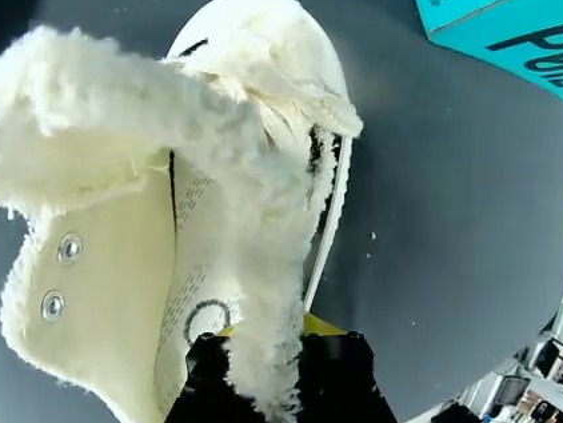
Let me check the distance from point (x=418, y=319) to point (x=426, y=122).
[A] 12.7 inches [B] 6.3 inches
[B]

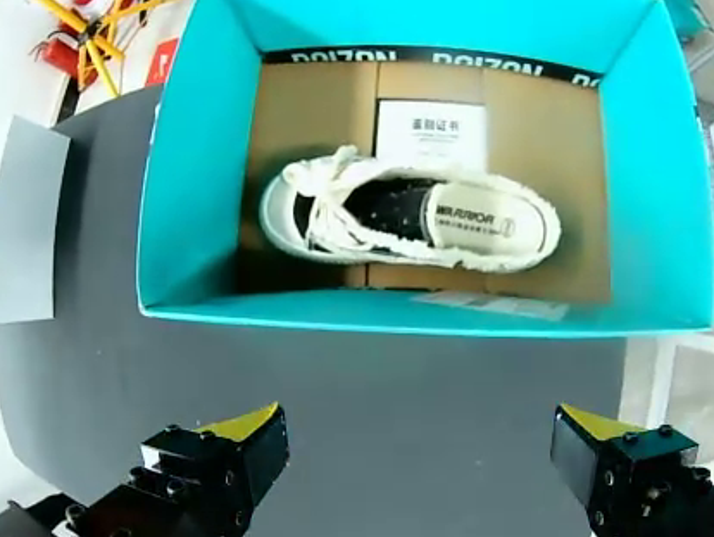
Let me check the distance from point (x=406, y=275) to the white printed paper card located at (x=432, y=137).
[A] 3.3 inches [B] 5.6 inches [C] 1.9 inches [D] 9.5 inches
[B]

